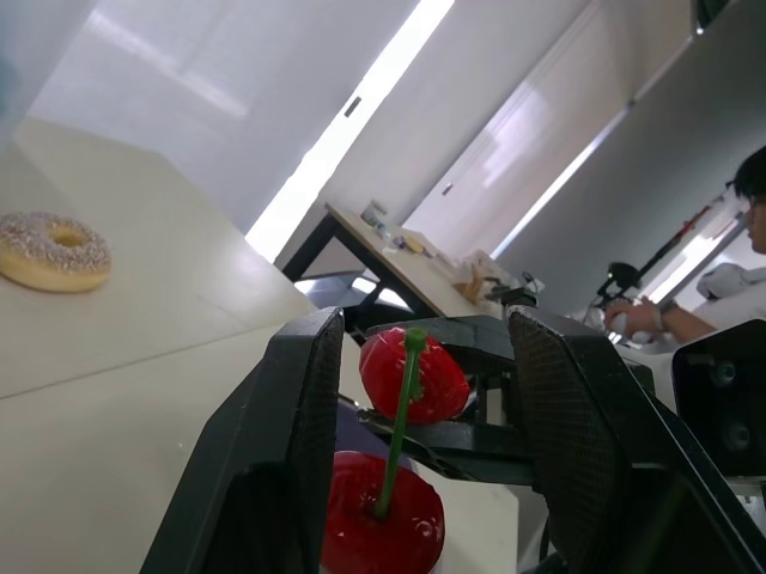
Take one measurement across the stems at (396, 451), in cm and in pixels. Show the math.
Actual size ≈ 4.1 cm
Endpoints: (384, 518), (419, 328)
Size in the image = √((419 - 384)² + (518 - 328)²) = 193 px
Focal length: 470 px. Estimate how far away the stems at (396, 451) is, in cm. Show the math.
Depth = focal length × actual size / size in the image = 470 × 4.1 / 193 = 10.0 cm
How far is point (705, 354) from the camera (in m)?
0.15
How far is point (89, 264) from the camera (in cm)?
38.8
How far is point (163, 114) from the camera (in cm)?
87.5
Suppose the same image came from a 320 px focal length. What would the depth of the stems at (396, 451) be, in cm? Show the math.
Depth = focal length × actual size / size in the image = 320 × 4.1 / 193 = 6.8 cm
